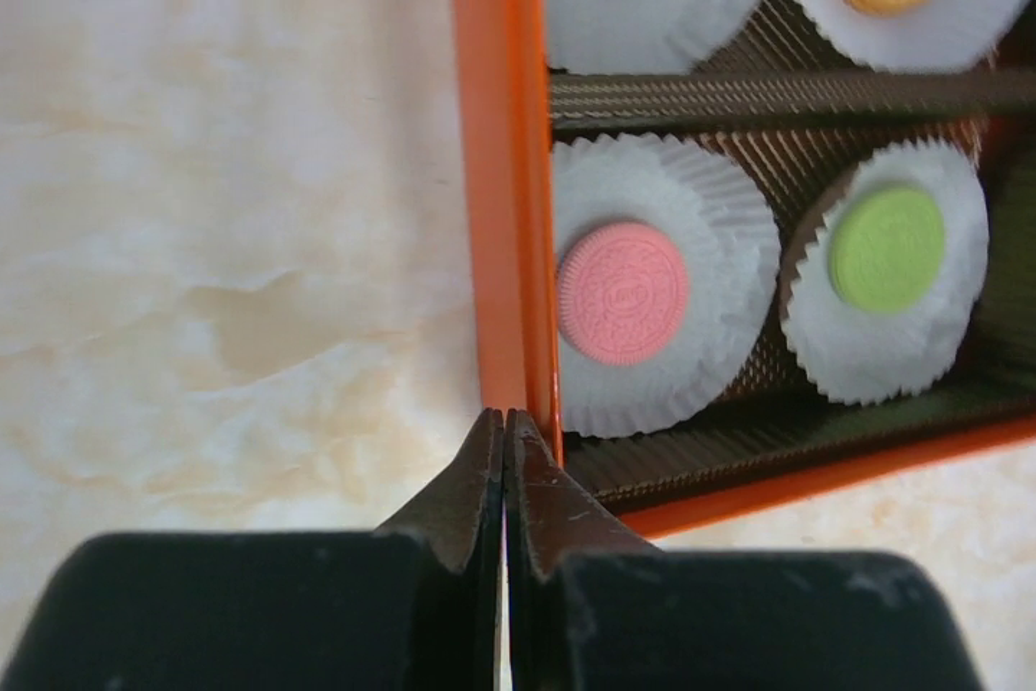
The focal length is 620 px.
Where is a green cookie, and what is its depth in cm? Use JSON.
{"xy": [887, 248], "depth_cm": 21.6}
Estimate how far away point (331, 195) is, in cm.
17.0
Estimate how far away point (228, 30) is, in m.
0.154
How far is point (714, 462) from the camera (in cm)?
19.8
